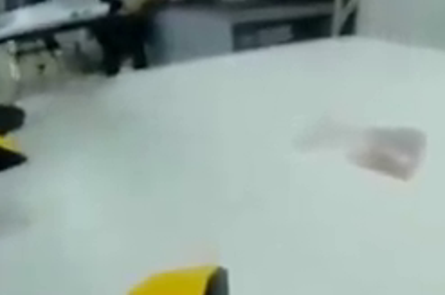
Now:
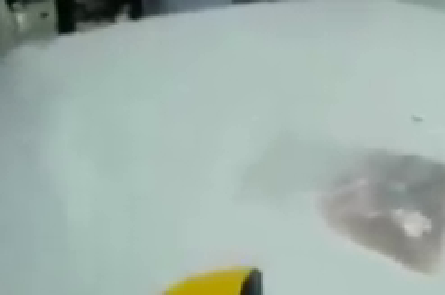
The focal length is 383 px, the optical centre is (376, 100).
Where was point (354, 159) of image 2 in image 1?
[358, 139]
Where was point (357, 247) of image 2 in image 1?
[365, 177]
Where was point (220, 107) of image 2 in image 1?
[265, 117]
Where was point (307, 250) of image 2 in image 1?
[337, 179]
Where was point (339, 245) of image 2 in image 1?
[355, 176]
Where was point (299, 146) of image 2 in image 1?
[323, 135]
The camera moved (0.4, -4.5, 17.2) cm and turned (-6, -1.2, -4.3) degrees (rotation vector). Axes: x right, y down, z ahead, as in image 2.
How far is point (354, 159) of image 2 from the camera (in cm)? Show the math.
Same point in image 1: (358, 139)
Lens distortion: small
With the camera's turn undone = (358, 139) rotated by (6, 1.2, 4.3) degrees = (365, 98)
Disparity in y = 98 - 159 = -61 px
Pixels from centre = 98 - 100 = -2 px
Depth = (focal length × move down - pixels from centre × move ahead) / disparity = (383 × (-4.5) - (-2) × 17.2) / (-61) = (-1723.5 - (-34.4)) / (-61) = -1689.1 / (-61) = 27.7 cm
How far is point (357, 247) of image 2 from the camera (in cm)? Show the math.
Same point in image 1: (365, 177)
Lens distortion: too large to triangulate
Estimated depth ≈ 19.7 cm
